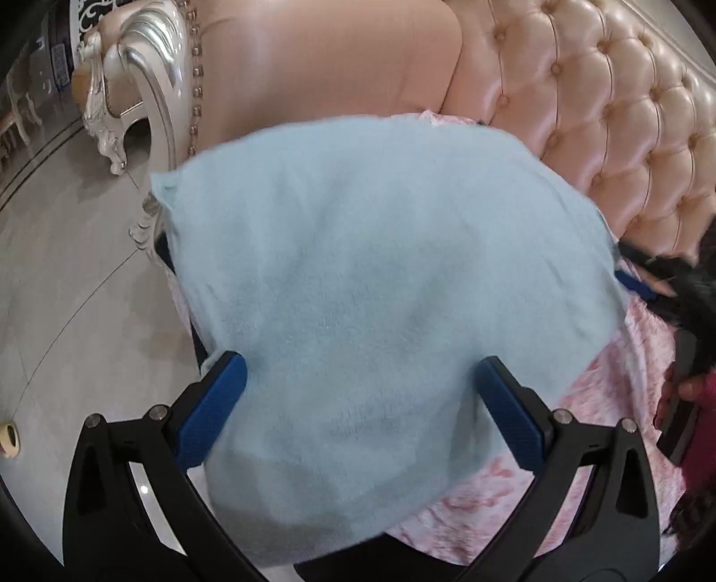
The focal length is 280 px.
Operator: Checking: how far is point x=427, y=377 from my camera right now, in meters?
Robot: Approximately 0.107 meters
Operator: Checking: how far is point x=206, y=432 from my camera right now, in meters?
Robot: Approximately 0.071 meters
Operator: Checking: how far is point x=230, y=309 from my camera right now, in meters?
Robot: Approximately 0.111 meters
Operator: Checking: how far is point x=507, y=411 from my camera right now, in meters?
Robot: Approximately 0.082 meters
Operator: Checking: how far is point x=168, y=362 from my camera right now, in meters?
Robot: Approximately 0.609 meters
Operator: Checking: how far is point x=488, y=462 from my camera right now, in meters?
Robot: Approximately 0.096 meters
